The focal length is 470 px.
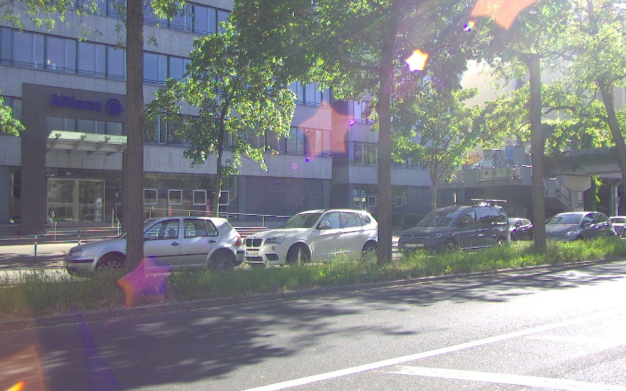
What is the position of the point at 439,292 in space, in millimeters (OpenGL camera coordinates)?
(2291, -1707, -9006)

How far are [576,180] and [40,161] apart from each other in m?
40.7

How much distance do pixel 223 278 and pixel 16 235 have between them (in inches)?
728

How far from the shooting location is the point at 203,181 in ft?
106

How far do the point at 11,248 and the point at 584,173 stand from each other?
43588mm

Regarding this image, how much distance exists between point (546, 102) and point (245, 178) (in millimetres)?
19167

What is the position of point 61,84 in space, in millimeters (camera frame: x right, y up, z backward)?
(-14821, 6270, -26340)

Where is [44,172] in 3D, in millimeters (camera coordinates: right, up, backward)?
(-15625, 1289, -25933)

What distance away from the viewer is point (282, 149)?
117ft

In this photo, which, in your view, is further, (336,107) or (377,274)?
(336,107)

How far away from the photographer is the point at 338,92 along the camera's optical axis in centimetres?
1608

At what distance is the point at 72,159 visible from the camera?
26611 mm

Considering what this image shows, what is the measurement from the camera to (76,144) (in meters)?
23.8

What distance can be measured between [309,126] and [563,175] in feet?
69.6

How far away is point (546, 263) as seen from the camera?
1432cm

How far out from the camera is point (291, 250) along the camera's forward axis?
12.2 metres

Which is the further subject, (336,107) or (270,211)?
(336,107)

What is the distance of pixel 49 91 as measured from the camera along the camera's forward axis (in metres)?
23.0

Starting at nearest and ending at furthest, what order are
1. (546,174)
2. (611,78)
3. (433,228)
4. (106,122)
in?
(433,228), (611,78), (106,122), (546,174)

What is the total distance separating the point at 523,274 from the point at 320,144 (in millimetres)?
27266

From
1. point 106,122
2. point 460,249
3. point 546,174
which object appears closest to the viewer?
point 460,249

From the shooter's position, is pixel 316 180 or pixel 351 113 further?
pixel 351 113

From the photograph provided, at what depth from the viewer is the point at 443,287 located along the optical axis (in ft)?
32.0
